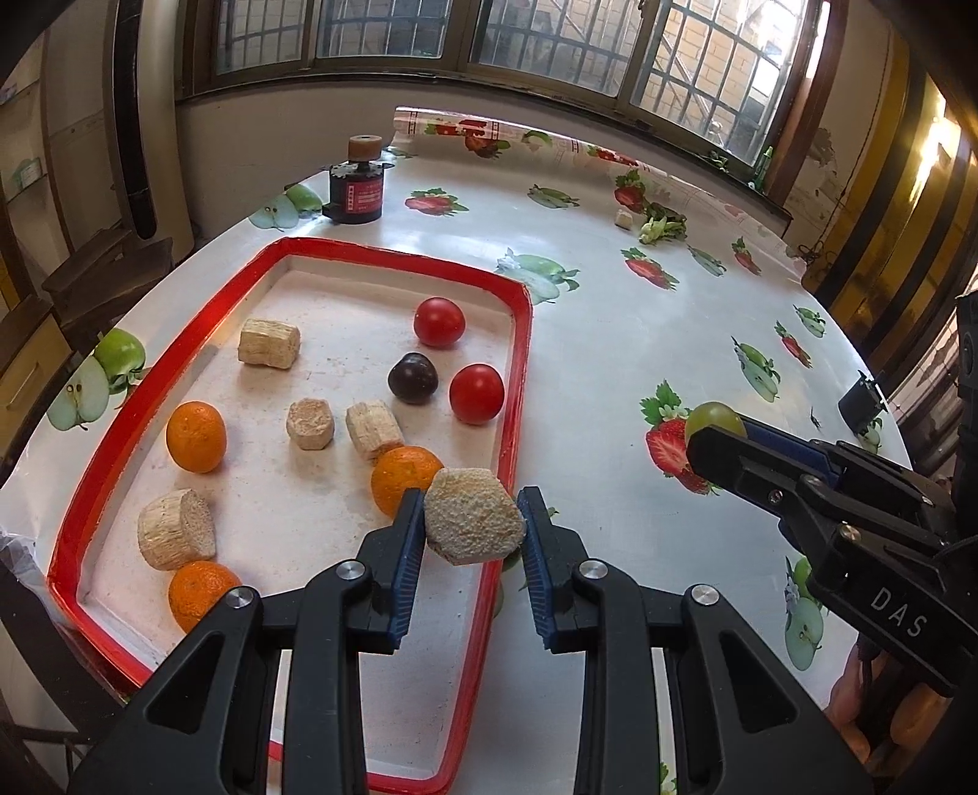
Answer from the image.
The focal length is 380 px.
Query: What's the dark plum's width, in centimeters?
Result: 2.7 centimetres.
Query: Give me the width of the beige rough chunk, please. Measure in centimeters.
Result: 2.7 centimetres.
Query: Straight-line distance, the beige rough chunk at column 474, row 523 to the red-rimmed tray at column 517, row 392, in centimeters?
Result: 10.9 centimetres.
